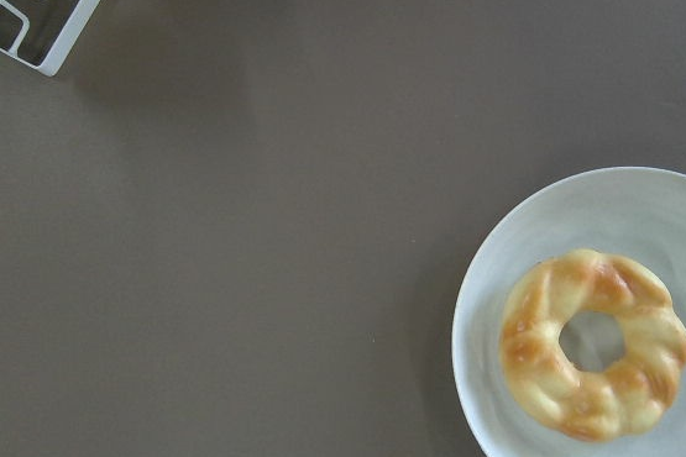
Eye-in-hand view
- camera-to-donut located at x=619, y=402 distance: 30.5cm.
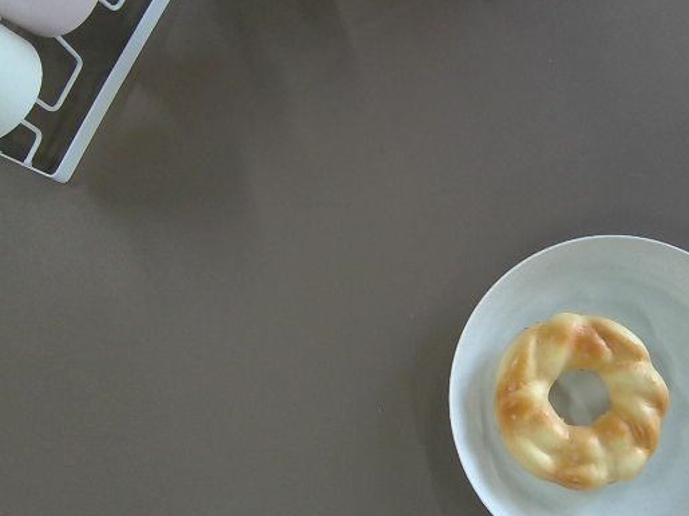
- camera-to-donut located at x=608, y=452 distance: 35.7cm.
